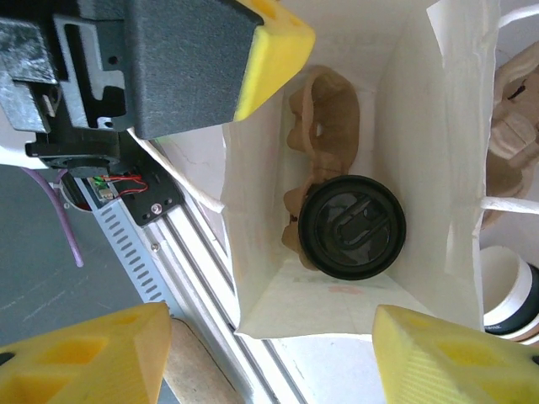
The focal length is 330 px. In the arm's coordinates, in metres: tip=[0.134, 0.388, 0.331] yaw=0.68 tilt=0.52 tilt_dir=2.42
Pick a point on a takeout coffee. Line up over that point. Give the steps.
Takeout coffee: pixel (352, 227)
Going straight down, the gripper lands at: (295, 246)
Error right in the picture ≈ 0.048 m
Error up in the picture ≈ 0.021 m
Picture right, in the arm's axes = (cos(yaw), sin(yaw)) = (cos(0.68), sin(0.68)) = (0.778, 0.629)
Picture up, in the arm's axes = (-sin(yaw), cos(yaw)) = (-0.629, 0.778)
Move = error right * picture right + error up * picture up = 0.048 * (0.778, 0.629) + 0.021 * (-0.629, 0.778) = (0.024, 0.047) m
Goal = tip + move = (0.134, 0.388) + (0.024, 0.047) = (0.158, 0.435) m
Distance to move = sqrt(0.024^2 + 0.047^2) = 0.053 m
Lined up before moving (within 0.02 m)? 0.053 >= 0.02, so no
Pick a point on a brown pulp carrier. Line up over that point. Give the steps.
Brown pulp carrier: pixel (324, 118)
Going straight down, the gripper lands at: (295, 246)
Error right in the picture ≈ 0.034 m
Error up in the picture ≈ 0.147 m
Picture right, in the arm's axes = (cos(yaw), sin(yaw)) = (cos(0.68), sin(0.68)) = (0.778, 0.629)
Picture up, in the arm's axes = (-sin(yaw), cos(yaw)) = (-0.629, 0.778)
Move = error right * picture right + error up * picture up = 0.034 * (0.778, 0.629) + 0.147 * (-0.629, 0.778) = (-0.066, 0.136) m
Goal = tip + move = (0.134, 0.388) + (-0.066, 0.136) = (0.068, 0.524) m
Distance to move = sqrt((-0.066)^2 + 0.136^2) = 0.151 m
Lined up before moving (within 0.02 m)? 0.151 >= 0.02, so no
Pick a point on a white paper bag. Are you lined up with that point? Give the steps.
White paper bag: pixel (421, 126)
Going straight down, the gripper lands at: (295, 246)
Error right in the picture ≈ 0.089 m
Error up in the picture ≈ 0.091 m
Picture right, in the arm's axes = (cos(yaw), sin(yaw)) = (cos(0.68), sin(0.68)) = (0.778, 0.629)
Picture up, in the arm's axes = (-sin(yaw), cos(yaw)) = (-0.629, 0.778)
Move = error right * picture right + error up * picture up = 0.089 * (0.778, 0.629) + 0.091 * (-0.629, 0.778) = (0.012, 0.127) m
Goal = tip + move = (0.134, 0.388) + (0.012, 0.127) = (0.146, 0.515) m
Distance to move = sqrt(0.012^2 + 0.127^2) = 0.128 m
Lined up (within 0.02 m)? 0.128 >= 0.02, so no
